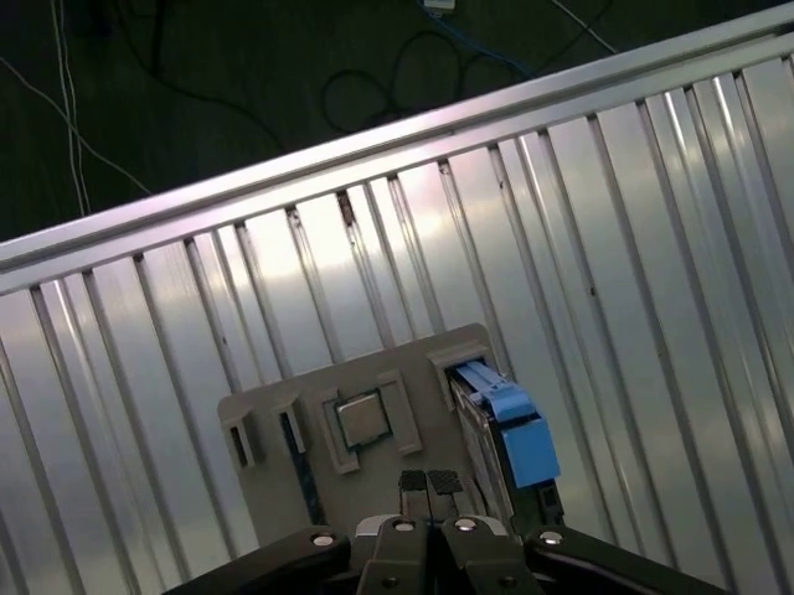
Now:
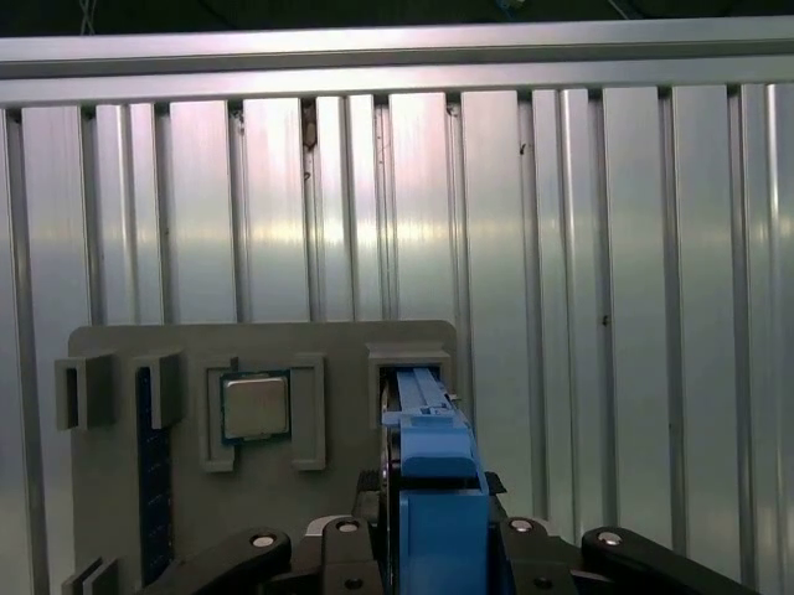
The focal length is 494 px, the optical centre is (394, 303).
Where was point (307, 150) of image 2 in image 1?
[348, 226]
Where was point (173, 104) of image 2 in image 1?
[247, 221]
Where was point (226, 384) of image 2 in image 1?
[339, 410]
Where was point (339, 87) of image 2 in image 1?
[360, 177]
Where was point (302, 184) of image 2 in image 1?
[351, 251]
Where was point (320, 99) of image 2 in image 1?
[349, 189]
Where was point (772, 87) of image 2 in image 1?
[668, 94]
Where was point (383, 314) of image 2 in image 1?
[434, 328]
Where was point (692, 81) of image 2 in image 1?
[609, 105]
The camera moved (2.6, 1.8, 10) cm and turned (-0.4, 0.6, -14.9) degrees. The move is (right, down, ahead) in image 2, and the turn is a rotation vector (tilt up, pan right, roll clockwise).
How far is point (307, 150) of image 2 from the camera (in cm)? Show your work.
In image 1: (348, 226)
Lens distortion: small
Corrected for the turn = (348, 226) rotated by (0.4, -0.6, 14.9) degrees = (365, 213)
Parallax in y = 213 − 150 = 63 px
Pixels from centre = 213 − 303 = -90 px
Depth = (focal length × move down − pixels from centre × move ahead) ÷ parallax = (494 × 1.8 − (-90) × 10) ÷ 63 = (889.2 − (-900)) ÷ 63 = 1789.2 ÷ 63 = 28.4 cm
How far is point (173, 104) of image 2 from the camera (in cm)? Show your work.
In image 1: (247, 221)
Lens distortion: small
Corrected for the turn = (247, 221) rotated by (0.4, -0.6, 14.9) degrees = (268, 181)
Parallax in x = 268 − 173 = 95 px
Pixels from centre = 268 − 394 = -126 px
Depth = (focal length × move right − pixels from centre × move ahead) ÷ parallax = (494 × 2.6 − (-126) × 10) ÷ 95 = (1284.4 − (-1260)) ÷ 95 = 2544.4 ÷ 95 = 26.8 cm
